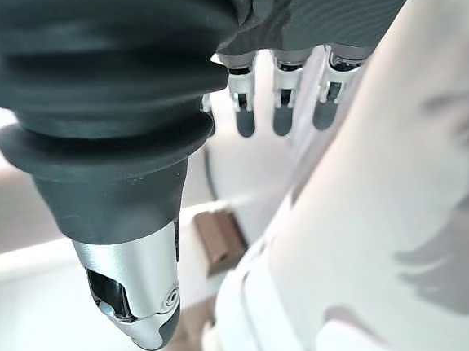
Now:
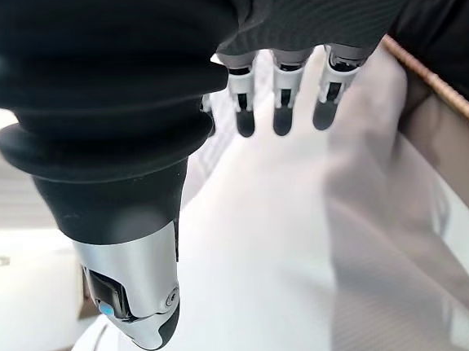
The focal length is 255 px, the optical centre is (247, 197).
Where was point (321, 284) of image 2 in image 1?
[461, 222]
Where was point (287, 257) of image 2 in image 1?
[426, 207]
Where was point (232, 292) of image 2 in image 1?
[380, 238]
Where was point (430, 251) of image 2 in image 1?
out of view
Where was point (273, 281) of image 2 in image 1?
[417, 226]
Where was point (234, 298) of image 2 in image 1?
[382, 242]
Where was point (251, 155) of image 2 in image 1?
[372, 130]
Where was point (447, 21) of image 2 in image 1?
out of view
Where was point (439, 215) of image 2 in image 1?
out of view
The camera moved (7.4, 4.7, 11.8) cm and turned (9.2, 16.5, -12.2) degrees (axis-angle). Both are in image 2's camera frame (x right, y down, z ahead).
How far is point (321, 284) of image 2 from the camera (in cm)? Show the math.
In image 1: (461, 222)
Lens distortion: small
With the camera's turn undone = (461, 222) rotated by (-9.2, -16.5, 12.2) degrees = (351, 289)
Shift in x = 351 - 321 = 30 px
Pixels from centre = 351 - 247 = 104 px
Depth = (focal length * move right - pixels from centre * move ahead) / shift = (255 * 7.4 - 104 * 11.8) / 30 = (1887 - 1227.2) / 30 = 659.8 / 30 = 22.0 cm
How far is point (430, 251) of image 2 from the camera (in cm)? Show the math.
In image 1: out of view, so can't triangulate
Estimated depth ≈ 25.7 cm
